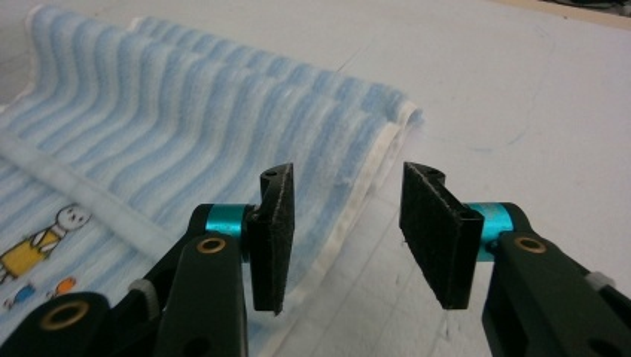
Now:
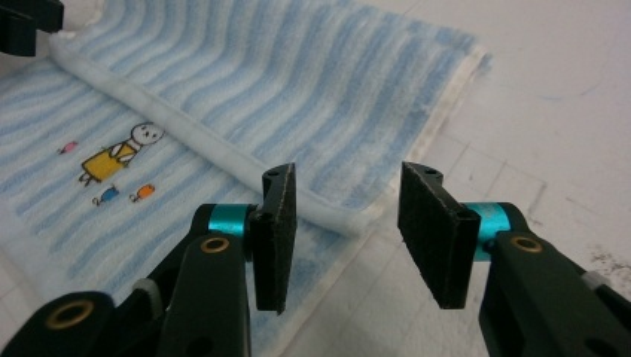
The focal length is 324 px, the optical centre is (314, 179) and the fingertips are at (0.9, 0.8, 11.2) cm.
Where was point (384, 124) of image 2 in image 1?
[311, 196]
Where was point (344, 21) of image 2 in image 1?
[269, 91]
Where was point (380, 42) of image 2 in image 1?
[304, 112]
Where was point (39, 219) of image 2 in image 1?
out of view
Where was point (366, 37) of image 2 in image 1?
[291, 107]
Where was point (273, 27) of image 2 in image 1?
[202, 98]
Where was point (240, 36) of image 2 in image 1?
[171, 106]
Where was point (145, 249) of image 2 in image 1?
out of view
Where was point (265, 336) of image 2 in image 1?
out of view
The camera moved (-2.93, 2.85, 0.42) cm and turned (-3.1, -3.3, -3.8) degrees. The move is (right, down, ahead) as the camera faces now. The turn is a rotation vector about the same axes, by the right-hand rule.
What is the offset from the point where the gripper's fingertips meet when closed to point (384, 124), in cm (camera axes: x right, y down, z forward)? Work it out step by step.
In image 1: (311, 196)
Lens distortion: small
Corrected for the turn = (311, 196) rotated by (3.1, 3.3, 3.8) degrees = (329, 179)
Parallax in x = 329 - 384 = -55 px
Pixels from centre = 329 - 314 = 15 px
Depth = (focal length * move right - pixels from centre * move ahead) / parallax = (324 * (-2.93) - 15 * 0.42) / (-55) = (-949.32 - 6.3) / (-55) = -955.62 / (-55) = 17.4 cm
Right of the camera = (x - centre x) * depth / focal length = (384 - 314) * 17.4 / 324 = 3.8 cm
Down from the camera = (y - centre y) * depth / focal length = (124 - 179) * 17.4 / 324 = -3.0 cm
From the fingertips = (right, down, depth) - fingertips = (3.8, -3.0, 17.4) - (0.9, 0.8, 11.2) = (2.9, -3.8, 6.2) cm
Between the fingers? no
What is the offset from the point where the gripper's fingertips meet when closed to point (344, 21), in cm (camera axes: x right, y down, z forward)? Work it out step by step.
In image 1: (269, 91)
Lens distortion: small
Corrected for the turn = (269, 91) rotated by (3.1, 3.3, 3.8) degrees = (294, 70)
Parallax in x = 294 - 344 = -50 px
Pixels from centre = 294 - 314 = -20 px
Depth = (focal length * move right - pixels from centre * move ahead) / parallax = (324 * (-2.93) - (-20) * 0.42) / (-50) = (-949.32 - (-8.4)) / (-50) = -940.92 / (-50) = 18.8 cm
Right of the camera = (x - centre x) * depth / focal length = (344 - 314) * 18.8 / 324 = 1.7 cm
Down from the camera = (y - centre y) * depth / focal length = (21 - 179) * 18.8 / 324 = -9.2 cm
From the fingertips = (right, down, depth) - fingertips = (1.7, -9.2, 18.8) - (0.9, 0.8, 11.2) = (0.8, -10.0, 7.6) cm
Between the fingers? no
